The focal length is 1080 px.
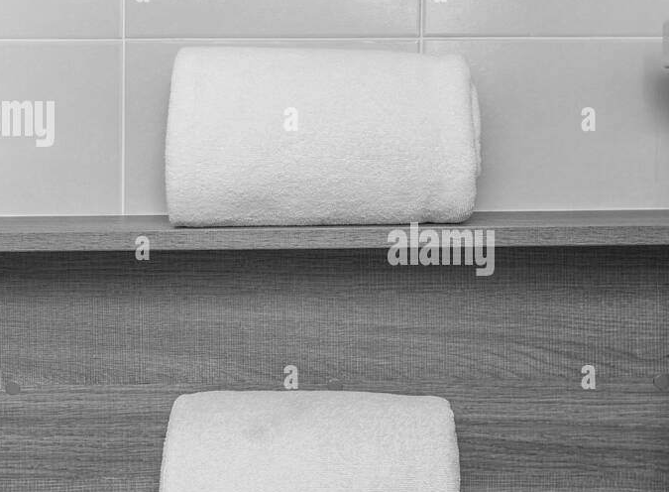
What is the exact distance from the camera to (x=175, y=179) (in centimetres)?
97

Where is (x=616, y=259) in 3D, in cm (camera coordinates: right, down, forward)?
(29, 1, 110)

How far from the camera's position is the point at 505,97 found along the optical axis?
1.13 m

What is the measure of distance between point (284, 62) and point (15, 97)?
33 cm

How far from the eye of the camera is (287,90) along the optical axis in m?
0.97

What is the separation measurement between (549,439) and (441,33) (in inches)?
17.3

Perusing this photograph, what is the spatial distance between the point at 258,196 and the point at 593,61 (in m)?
0.40

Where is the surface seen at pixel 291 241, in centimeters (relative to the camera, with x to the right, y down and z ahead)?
(-4, 0, 96)

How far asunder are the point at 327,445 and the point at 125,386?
0.26 m

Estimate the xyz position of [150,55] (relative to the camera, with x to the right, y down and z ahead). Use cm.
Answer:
(-19, -20, 115)

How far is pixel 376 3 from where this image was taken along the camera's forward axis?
1.14m

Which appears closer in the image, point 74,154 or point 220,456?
point 220,456

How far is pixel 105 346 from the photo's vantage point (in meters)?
1.14

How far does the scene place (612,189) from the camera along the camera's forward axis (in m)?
1.12

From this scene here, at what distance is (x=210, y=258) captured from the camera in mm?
1128

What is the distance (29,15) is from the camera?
1162mm

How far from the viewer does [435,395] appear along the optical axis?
1109 mm

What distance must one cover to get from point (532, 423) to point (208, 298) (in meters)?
0.36

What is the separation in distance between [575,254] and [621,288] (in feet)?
0.20
